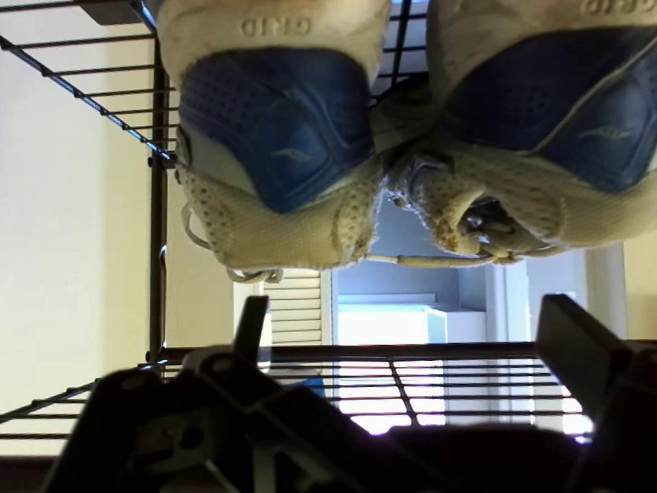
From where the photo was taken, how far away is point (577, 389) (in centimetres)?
13.9

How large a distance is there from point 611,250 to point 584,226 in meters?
1.112

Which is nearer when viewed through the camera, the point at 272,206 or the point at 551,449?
the point at 551,449

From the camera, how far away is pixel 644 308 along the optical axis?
108.6 centimetres

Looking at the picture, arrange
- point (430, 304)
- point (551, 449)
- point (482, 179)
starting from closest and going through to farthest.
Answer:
point (551, 449) < point (482, 179) < point (430, 304)

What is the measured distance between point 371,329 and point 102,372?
6.027 feet

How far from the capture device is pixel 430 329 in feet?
8.288

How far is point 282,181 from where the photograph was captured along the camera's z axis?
150mm

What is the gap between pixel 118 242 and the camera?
100.0cm

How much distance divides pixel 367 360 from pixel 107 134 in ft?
2.517

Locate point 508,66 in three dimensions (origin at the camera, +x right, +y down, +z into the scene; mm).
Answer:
(57, -57, 161)

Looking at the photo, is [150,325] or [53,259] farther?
[53,259]

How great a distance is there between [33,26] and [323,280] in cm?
99.9

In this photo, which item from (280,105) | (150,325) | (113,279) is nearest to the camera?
(280,105)

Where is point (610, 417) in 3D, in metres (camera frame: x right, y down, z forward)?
(0.050, 0.030, 0.091)

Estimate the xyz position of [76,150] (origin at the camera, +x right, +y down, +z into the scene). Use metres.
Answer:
(-0.435, -0.166, 0.853)

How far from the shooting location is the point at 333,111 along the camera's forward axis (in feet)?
0.507

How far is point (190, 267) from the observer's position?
116.6 cm

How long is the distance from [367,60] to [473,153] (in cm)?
4.8

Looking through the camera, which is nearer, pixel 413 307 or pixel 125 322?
pixel 125 322

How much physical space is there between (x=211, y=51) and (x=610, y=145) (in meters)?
0.121

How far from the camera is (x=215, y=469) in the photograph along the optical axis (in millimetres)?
112

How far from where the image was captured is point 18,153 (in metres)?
0.710
